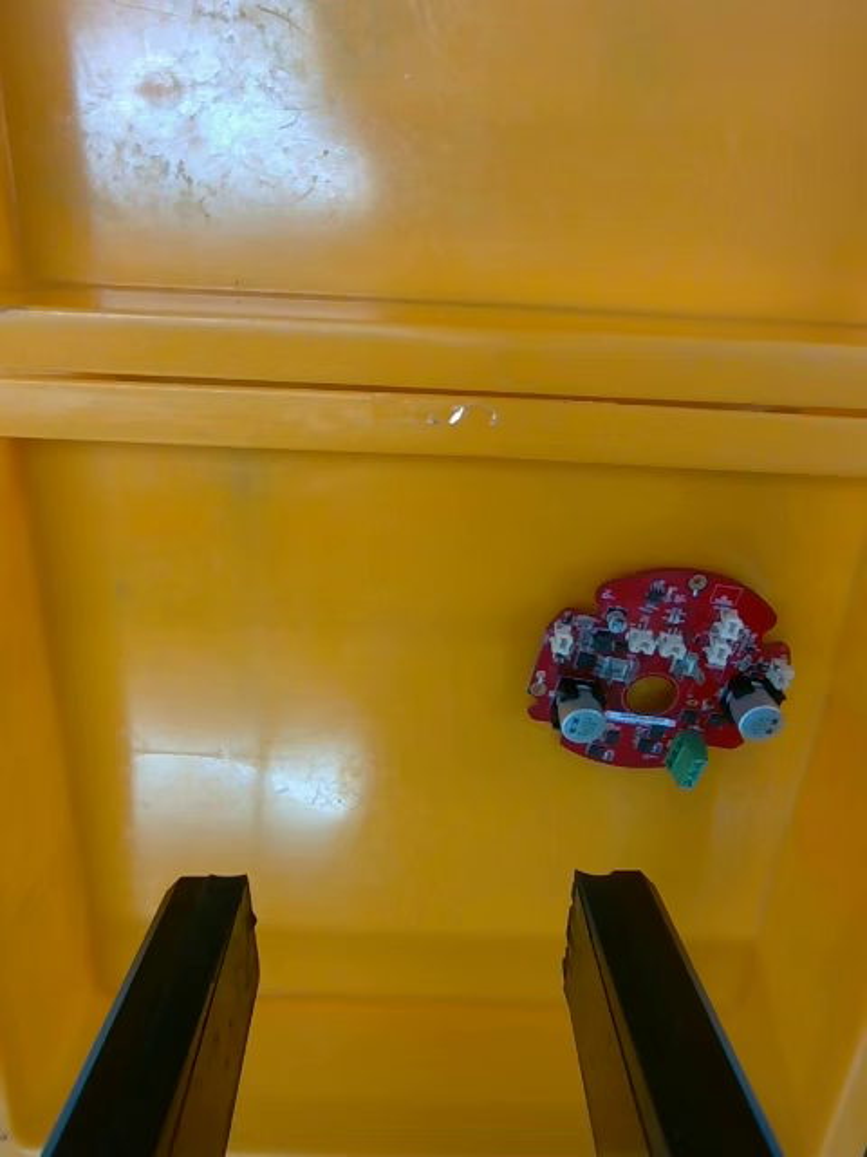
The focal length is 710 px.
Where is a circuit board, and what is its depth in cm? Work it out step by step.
Position in the image: (694, 633)
Opposite edges: (533, 698), (763, 641)
Size in the image = √((763 − 533)² + (698 − 641)²) = 237 px
Actual size ≈ 8.5 cm
Distance from the camera = focal length × actual size / size in the image = 710 × 8.5 / 237 = 25.5 cm
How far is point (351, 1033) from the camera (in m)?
0.32
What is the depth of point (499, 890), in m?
0.31
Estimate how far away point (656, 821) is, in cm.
29.5
